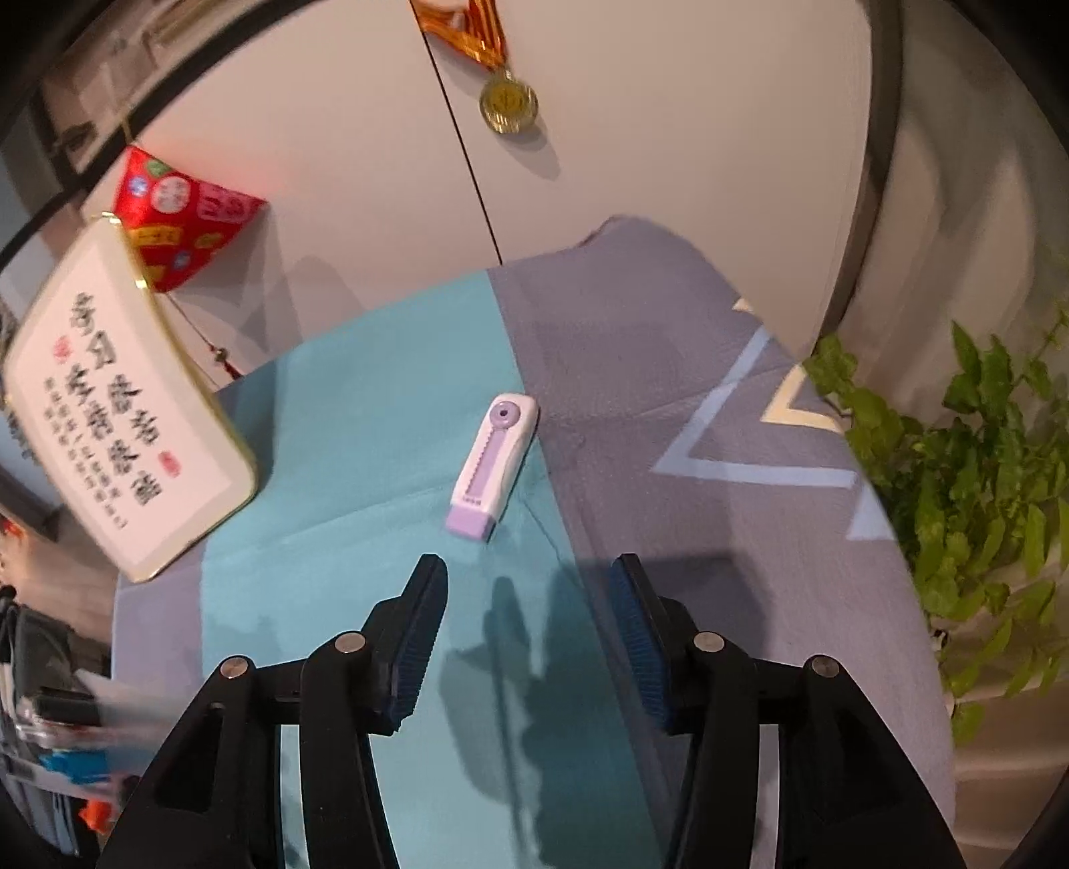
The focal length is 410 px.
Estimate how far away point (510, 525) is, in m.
0.191
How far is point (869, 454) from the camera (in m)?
0.333
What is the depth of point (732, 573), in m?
0.156
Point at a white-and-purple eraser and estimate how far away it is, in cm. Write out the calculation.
Position in the image: (492, 464)
Edge pixels: (464, 537), (521, 393)
Span in pixels = √((521 − 464)² + (537 − 393)²) = 155 px
Actual span ≈ 7.8 cm
Depth = focal length × actual span ÷ span in pixels = 410 × 7.8 ÷ 155 = 20.6 cm
